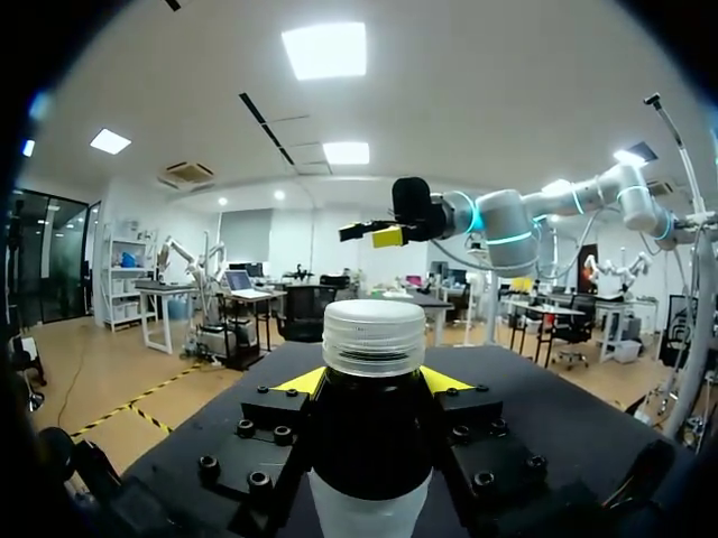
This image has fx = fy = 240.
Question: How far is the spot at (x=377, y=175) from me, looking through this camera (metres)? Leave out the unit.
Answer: 3.08

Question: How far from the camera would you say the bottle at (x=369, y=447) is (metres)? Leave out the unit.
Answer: 0.08

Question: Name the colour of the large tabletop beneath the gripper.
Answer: Black or dark grey

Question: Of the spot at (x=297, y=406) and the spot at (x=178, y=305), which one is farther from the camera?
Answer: spot at (x=178, y=305)

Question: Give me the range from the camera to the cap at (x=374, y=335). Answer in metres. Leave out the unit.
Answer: 0.08

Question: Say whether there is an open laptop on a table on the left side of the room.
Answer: Yes, there is an open laptop on a table on the left.

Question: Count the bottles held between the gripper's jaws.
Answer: There is one bottle between the jaws.

